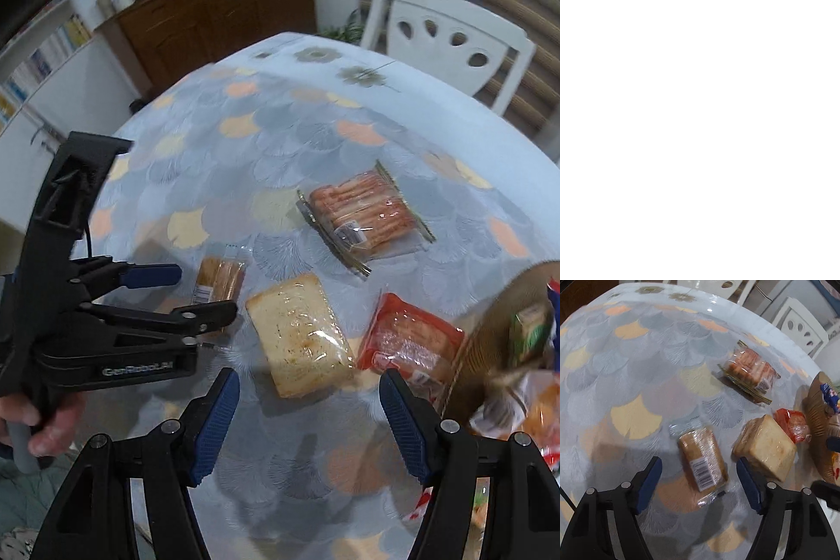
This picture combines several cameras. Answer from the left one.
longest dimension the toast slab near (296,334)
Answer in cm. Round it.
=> Probably 7 cm.
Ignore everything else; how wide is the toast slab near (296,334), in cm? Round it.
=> That'd be about 5 cm.
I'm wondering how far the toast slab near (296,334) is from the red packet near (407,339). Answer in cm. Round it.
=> About 7 cm.
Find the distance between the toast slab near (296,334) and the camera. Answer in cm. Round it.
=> Maybe 15 cm.
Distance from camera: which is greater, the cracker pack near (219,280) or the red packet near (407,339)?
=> The more distant is the cracker pack.
